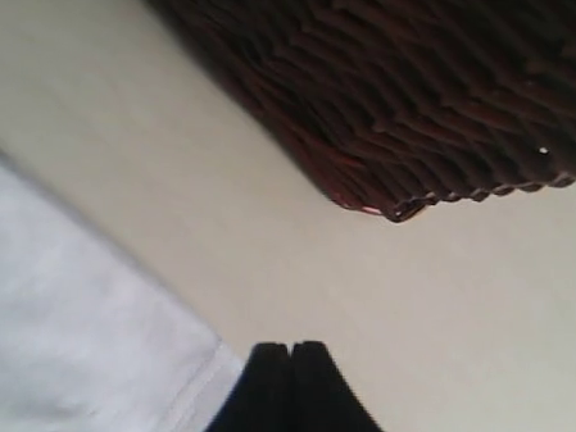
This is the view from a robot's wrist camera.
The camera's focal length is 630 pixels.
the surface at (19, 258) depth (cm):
26.5
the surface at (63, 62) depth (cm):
27.8
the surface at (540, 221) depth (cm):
35.7
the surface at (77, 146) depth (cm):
27.7
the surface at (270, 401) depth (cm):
9.2
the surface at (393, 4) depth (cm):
17.1
